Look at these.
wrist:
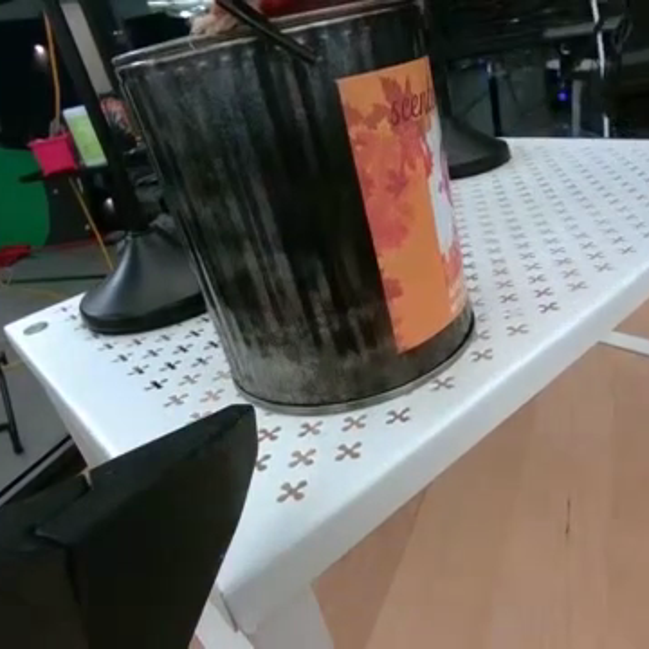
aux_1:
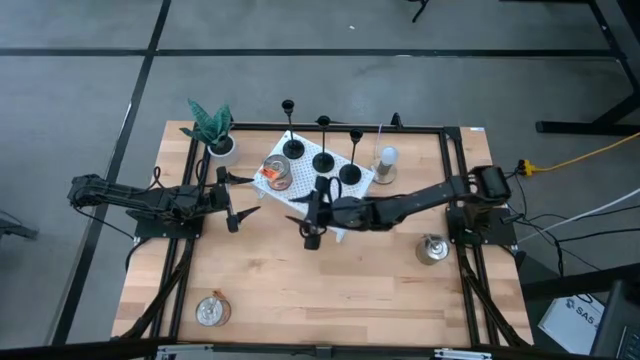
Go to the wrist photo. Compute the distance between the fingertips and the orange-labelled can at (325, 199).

5.8 cm

